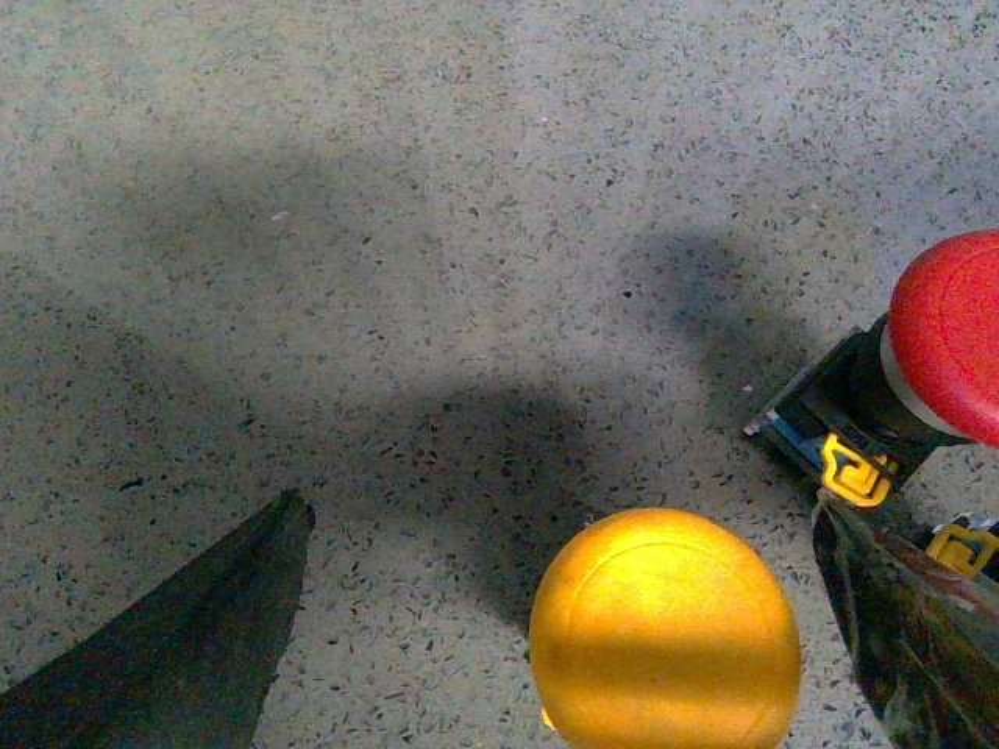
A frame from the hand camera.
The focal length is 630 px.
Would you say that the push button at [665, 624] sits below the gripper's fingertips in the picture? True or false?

true

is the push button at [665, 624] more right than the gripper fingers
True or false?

true

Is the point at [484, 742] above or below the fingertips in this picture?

below

